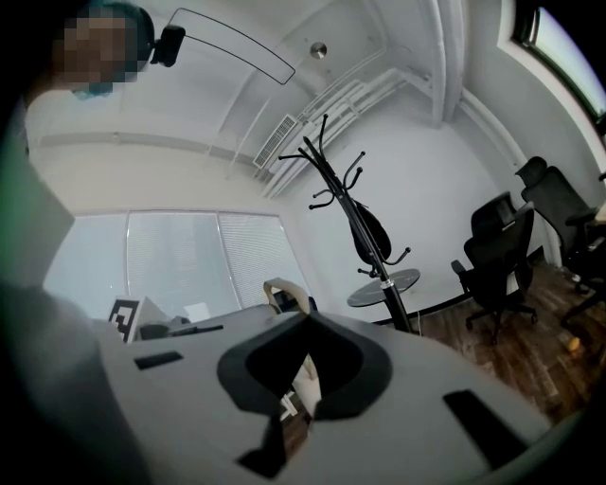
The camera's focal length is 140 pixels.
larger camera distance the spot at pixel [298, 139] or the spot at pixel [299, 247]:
the spot at pixel [299, 247]
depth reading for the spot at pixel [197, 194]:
5.4 feet
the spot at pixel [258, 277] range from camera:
5.8 feet
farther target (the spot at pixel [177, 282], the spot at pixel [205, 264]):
the spot at pixel [205, 264]
